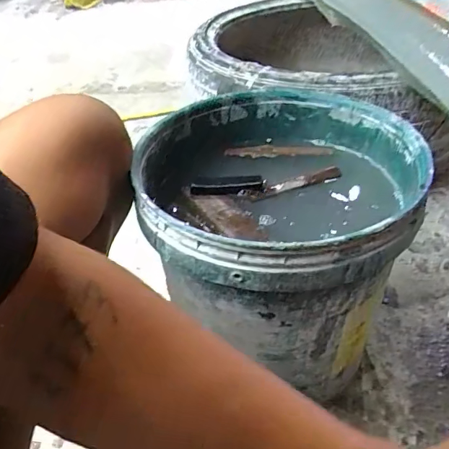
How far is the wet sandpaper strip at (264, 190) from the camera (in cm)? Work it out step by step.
Opposite edges: (189, 191), (340, 177)
Actual size ≈ 18.1 cm
Size in the image = √((340 − 189)² + (191 − 177)²) = 152 px
Focal length ≈ 450 px
Depth = focal length × actual size / size in the image = 450 × 18.1 / 152 = 53.6 cm
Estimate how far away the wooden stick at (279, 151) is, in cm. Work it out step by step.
Opposite edges: (224, 153), (333, 148)
Actual size ≈ 14.5 cm
Size in the image = √((333 − 224)² + (153 − 148)²) = 109 px
Depth = focal length × actual size / size in the image = 450 × 14.5 / 109 = 59.9 cm
